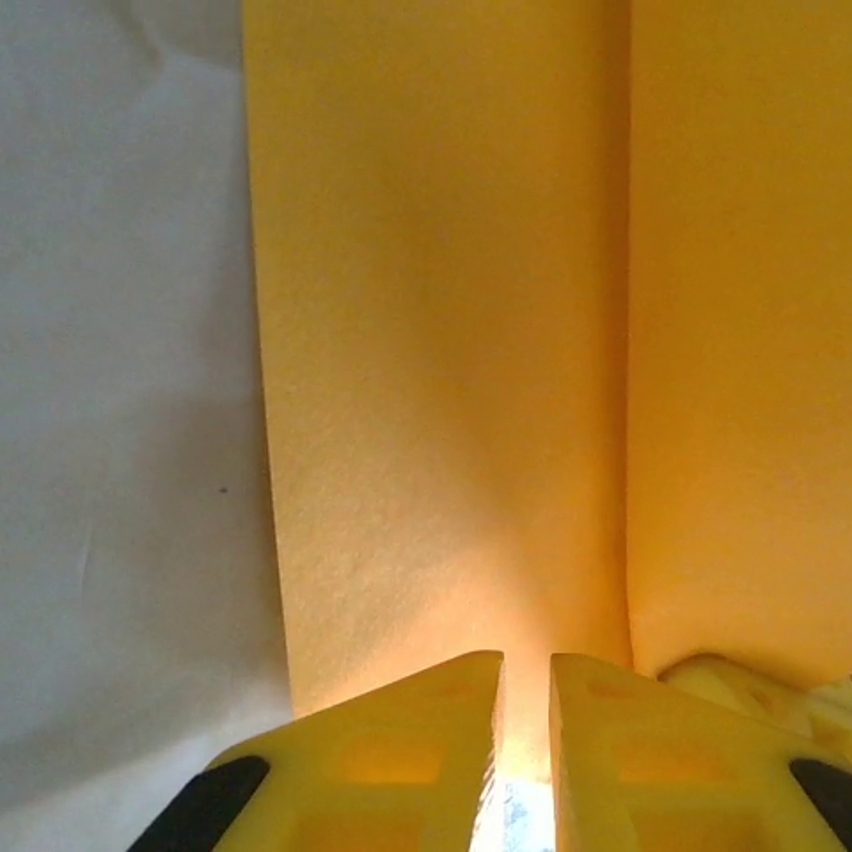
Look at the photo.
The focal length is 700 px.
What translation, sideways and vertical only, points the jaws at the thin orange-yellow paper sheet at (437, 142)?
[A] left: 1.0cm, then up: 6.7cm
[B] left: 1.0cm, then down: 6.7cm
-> [A]
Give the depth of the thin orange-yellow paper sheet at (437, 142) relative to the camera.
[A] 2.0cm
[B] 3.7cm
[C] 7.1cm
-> [C]
